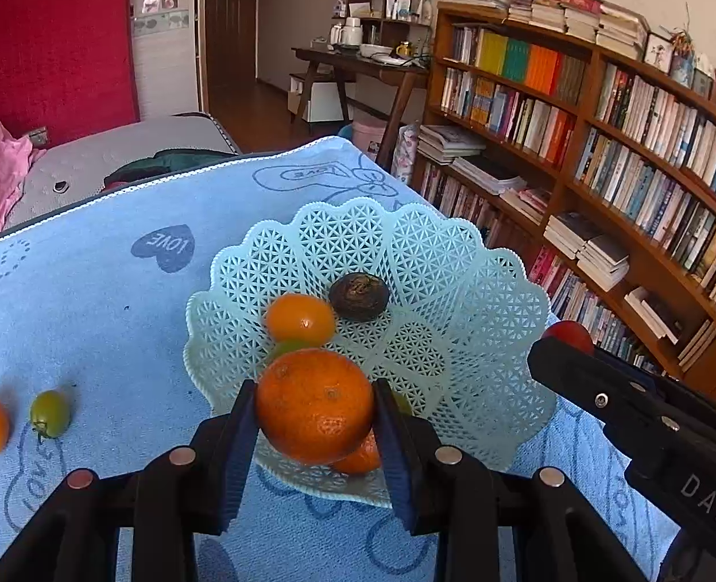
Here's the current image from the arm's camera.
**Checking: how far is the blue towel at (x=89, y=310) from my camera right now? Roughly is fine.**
9 in

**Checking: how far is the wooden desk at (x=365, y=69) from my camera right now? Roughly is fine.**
60 in

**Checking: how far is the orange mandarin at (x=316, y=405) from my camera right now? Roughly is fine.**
4 in

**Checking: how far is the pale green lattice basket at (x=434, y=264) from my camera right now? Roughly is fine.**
11 in

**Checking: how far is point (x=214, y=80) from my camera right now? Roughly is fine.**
158 in

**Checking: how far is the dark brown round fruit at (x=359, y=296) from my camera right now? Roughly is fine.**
9 in

